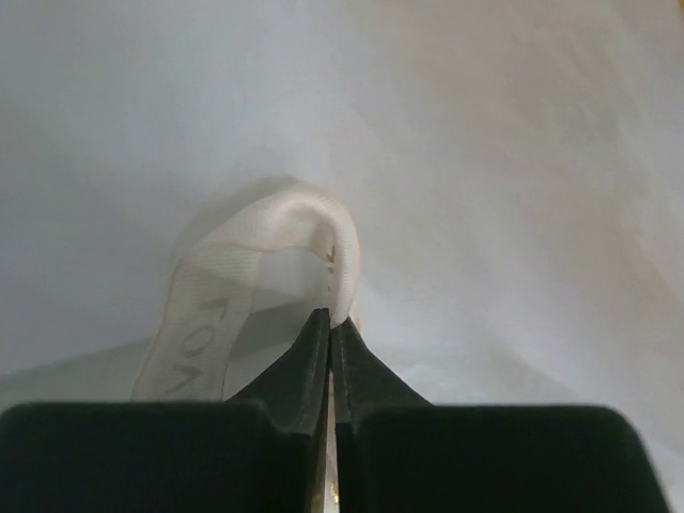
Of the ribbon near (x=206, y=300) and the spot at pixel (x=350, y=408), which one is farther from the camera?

The ribbon near (x=206, y=300) is further away.

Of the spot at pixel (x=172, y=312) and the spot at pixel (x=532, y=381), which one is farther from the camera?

The spot at pixel (x=532, y=381) is further away.

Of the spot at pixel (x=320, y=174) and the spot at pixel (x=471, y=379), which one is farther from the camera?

The spot at pixel (x=471, y=379) is further away.

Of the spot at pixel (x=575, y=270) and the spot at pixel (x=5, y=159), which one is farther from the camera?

The spot at pixel (x=575, y=270) is further away.

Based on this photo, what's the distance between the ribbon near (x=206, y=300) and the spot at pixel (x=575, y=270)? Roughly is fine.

I'd say 16 cm.

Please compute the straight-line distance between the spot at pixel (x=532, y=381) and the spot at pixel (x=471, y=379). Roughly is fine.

3 cm or so.

